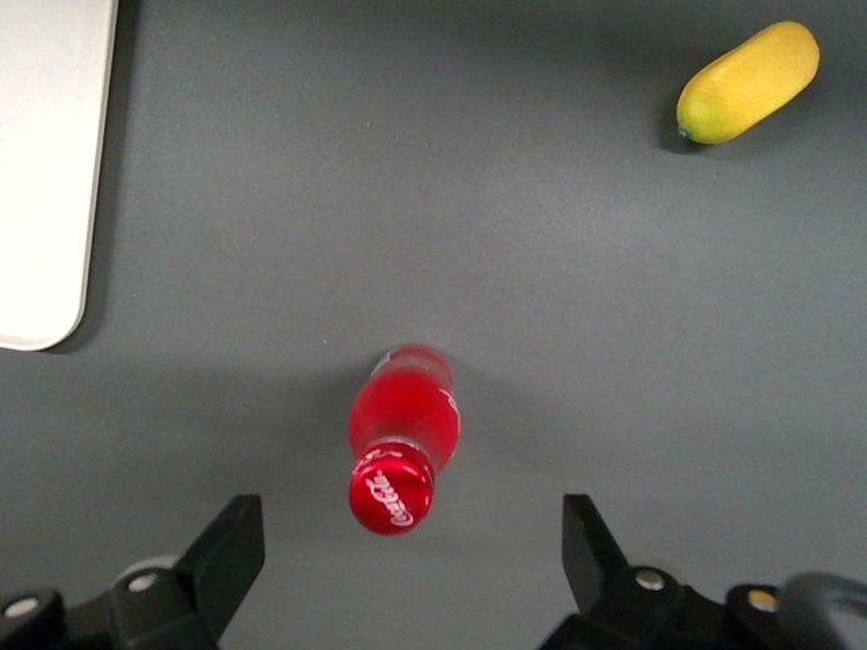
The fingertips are 193 millimetres off the table.
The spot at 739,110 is 42 millimetres above the table.
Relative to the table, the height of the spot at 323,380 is 0 millimetres.
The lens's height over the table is 343 millimetres.
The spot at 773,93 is 45 millimetres above the table.
